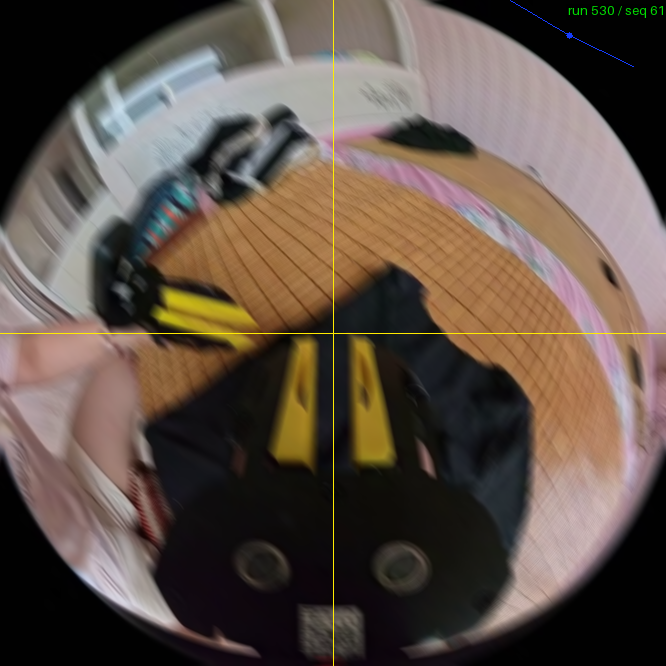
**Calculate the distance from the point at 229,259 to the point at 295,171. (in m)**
approximately 0.456 metres

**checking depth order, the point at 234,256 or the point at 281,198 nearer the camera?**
the point at 234,256

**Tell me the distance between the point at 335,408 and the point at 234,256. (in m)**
approximately 0.375 metres

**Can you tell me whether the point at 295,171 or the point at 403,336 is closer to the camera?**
the point at 403,336

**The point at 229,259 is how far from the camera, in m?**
approximately 0.369 metres

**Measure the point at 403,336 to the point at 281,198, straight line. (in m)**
approximately 0.509 metres

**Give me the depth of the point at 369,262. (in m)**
approximately 0.304 metres

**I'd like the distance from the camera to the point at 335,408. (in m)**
approximately 0.204 metres

